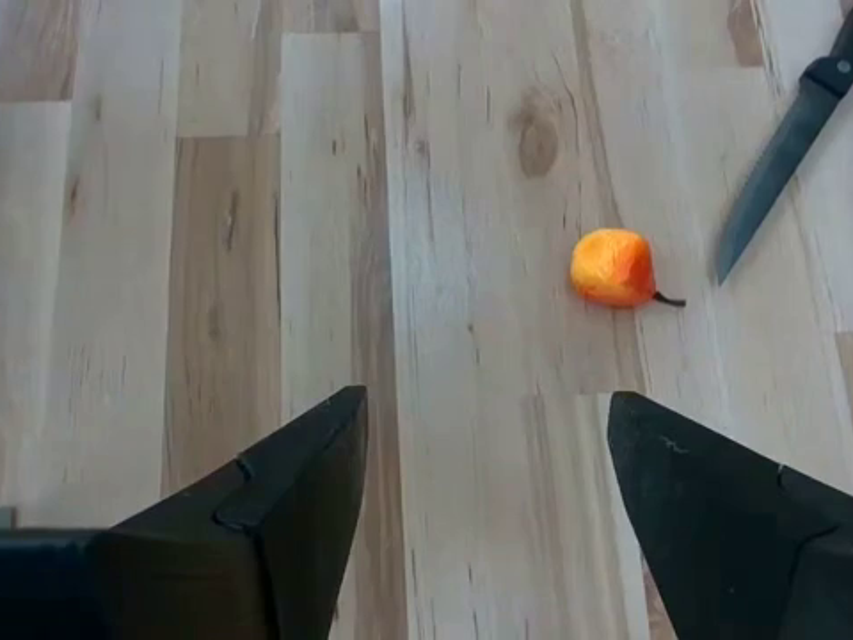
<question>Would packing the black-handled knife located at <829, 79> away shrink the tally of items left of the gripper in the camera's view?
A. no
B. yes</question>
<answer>A. no</answer>
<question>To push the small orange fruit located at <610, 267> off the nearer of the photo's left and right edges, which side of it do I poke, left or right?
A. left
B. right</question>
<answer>A. left</answer>
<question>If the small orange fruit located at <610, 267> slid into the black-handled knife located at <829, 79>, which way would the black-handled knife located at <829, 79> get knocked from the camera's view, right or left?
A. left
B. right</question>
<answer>B. right</answer>
